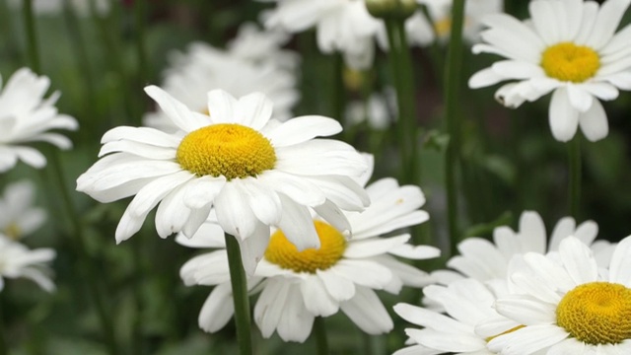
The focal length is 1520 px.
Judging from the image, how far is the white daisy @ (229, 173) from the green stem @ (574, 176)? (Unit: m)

0.130

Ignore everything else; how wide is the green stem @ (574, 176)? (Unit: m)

0.003

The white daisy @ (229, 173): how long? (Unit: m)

0.073

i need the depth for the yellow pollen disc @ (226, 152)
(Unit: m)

0.397

